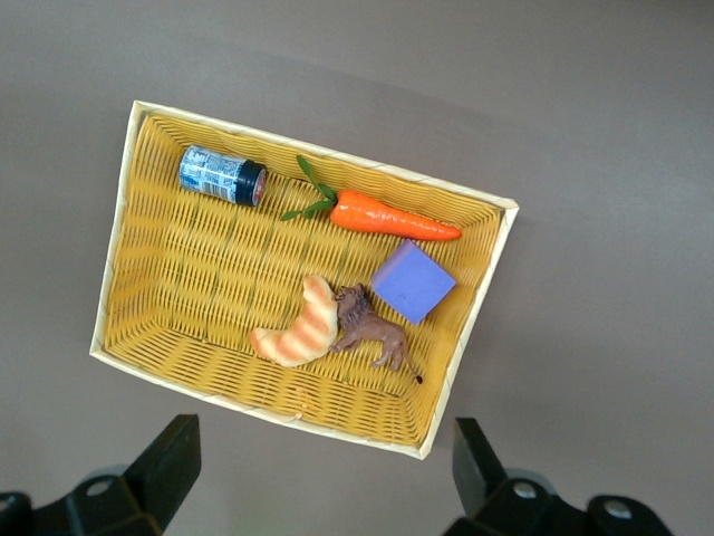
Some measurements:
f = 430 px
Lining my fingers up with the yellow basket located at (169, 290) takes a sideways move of 21.4 cm to the left.
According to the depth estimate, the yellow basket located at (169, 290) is 51.5 cm from the camera.
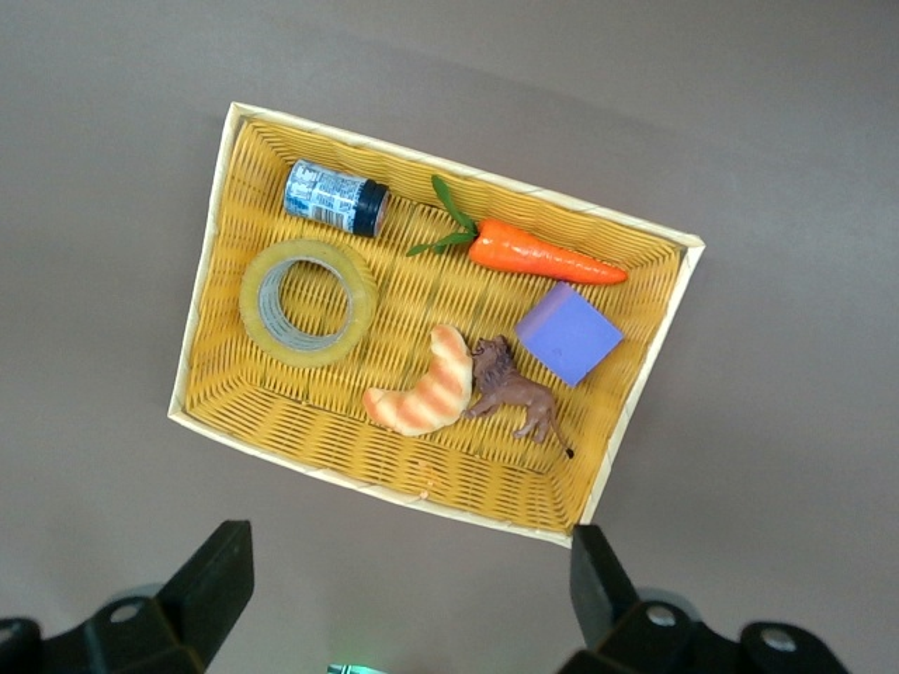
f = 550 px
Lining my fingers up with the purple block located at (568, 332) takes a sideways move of 10.9 cm to the right.
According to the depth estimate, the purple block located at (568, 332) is 45.0 cm from the camera.
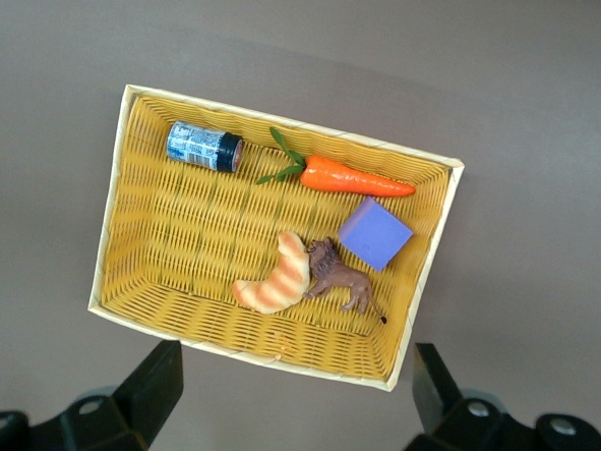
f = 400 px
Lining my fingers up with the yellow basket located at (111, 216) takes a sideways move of 24.2 cm to the left.
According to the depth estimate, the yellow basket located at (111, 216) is 46.2 cm from the camera.
